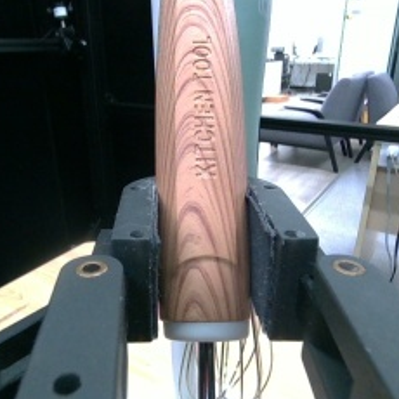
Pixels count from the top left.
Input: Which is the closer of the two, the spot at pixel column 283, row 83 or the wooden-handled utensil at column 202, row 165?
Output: the wooden-handled utensil at column 202, row 165
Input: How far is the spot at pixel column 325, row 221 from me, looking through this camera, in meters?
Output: 2.377 meters
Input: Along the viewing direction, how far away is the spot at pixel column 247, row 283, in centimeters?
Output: 9.3 centimeters
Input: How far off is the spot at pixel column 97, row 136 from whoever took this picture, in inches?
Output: 57.2 inches
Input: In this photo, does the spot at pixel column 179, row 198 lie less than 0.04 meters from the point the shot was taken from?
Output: no
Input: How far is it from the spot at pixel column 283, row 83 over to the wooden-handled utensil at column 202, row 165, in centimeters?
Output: 553.5 centimeters
